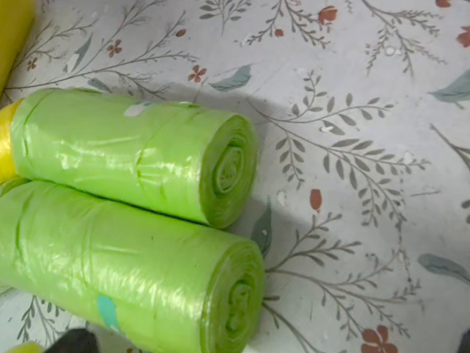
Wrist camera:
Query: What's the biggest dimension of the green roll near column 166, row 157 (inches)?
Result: approximately 5in
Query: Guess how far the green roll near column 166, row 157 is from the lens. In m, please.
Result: approximately 0.18m
